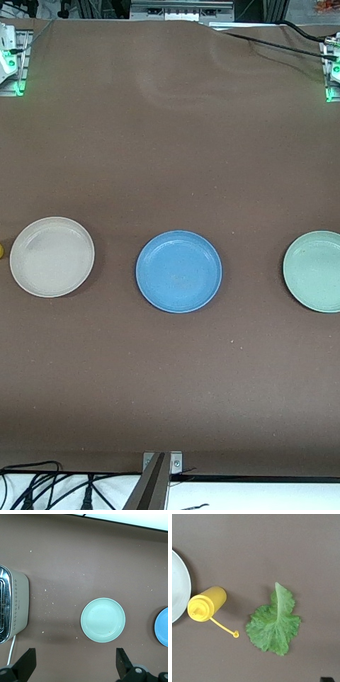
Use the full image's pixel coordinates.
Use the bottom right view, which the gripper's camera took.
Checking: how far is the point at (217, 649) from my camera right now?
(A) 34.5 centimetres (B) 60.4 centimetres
B
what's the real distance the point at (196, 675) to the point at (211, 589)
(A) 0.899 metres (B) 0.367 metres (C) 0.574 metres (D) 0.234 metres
D
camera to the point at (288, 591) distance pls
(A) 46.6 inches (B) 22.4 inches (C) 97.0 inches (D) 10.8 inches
B
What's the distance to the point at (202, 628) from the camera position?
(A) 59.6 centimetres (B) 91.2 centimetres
A
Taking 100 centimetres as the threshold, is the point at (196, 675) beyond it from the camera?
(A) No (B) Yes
A
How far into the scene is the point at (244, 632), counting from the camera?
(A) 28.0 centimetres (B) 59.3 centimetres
B
